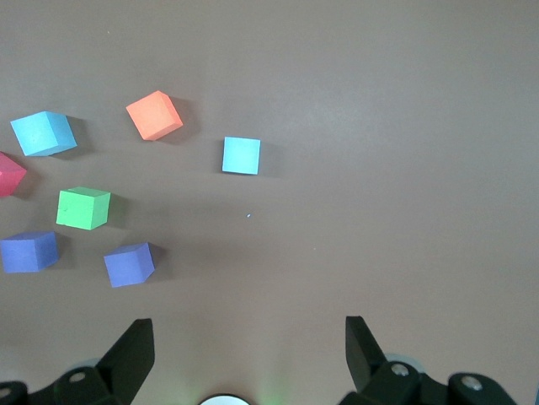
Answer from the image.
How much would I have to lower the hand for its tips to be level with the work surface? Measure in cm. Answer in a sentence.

The tips are 46.9 cm up.

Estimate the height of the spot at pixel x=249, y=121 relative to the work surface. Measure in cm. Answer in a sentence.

Its height is 0.0 cm.

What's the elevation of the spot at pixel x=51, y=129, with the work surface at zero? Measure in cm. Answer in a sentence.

It's 5.9 cm up.

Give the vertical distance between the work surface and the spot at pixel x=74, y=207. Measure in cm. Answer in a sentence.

Its height is 6.1 cm.

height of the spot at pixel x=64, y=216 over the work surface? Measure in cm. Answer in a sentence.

Its height is 6.1 cm.

